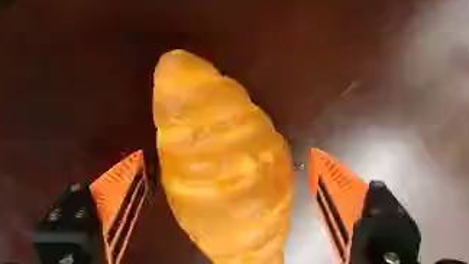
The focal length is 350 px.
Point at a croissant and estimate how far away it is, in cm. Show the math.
Pixel: (227, 168)
Edge pixels: (163, 180), (291, 164)
Apparent size = sqrt((291 - 163)**2 + (180 - 164)**2) = 129 px
Physical size ~ 6.4 cm
Distance = focal length * physical size / apparent size = 350 * 6.4 / 129 = 17.4 cm
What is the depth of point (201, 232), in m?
0.17
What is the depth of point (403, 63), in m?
0.22
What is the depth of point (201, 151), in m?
0.16
